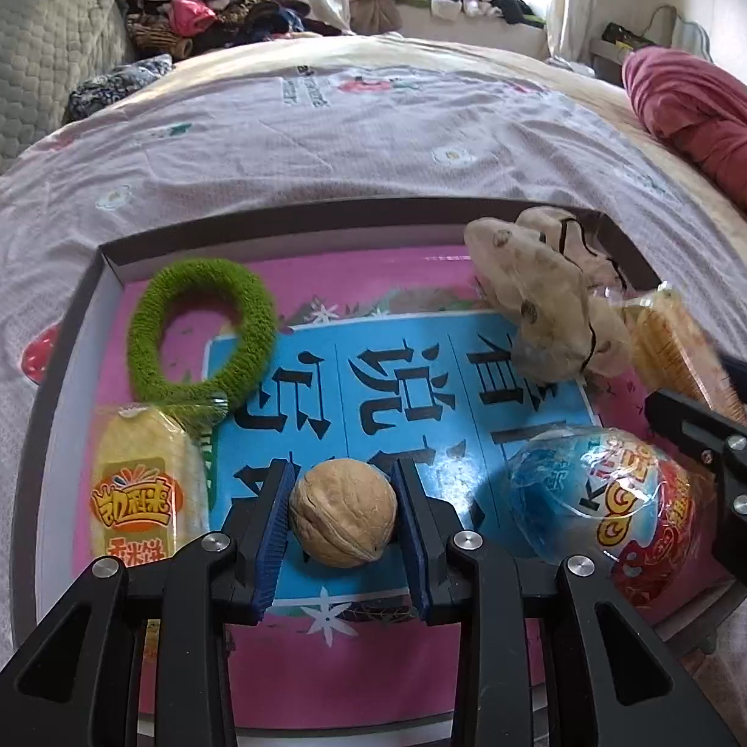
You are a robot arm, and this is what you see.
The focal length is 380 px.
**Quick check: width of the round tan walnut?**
0.030 m.

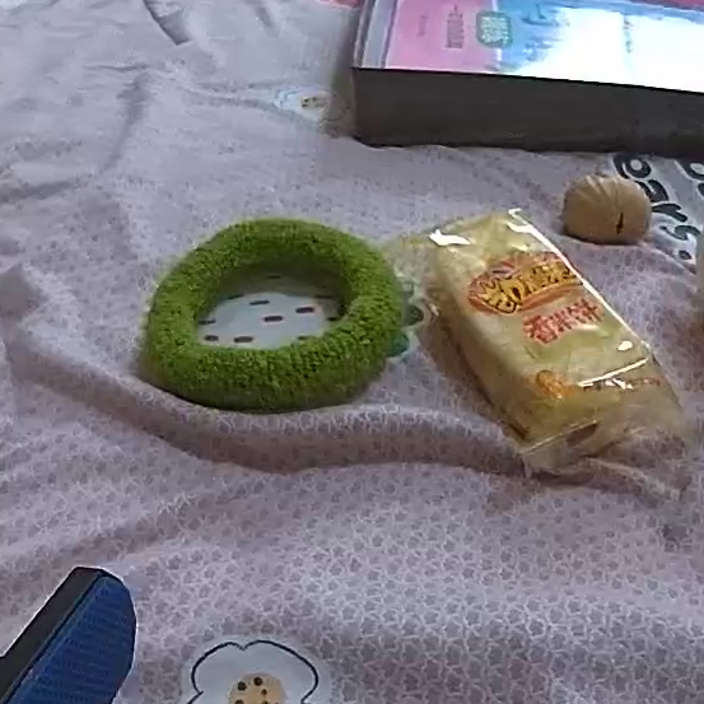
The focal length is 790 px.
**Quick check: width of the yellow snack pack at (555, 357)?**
0.042 m.

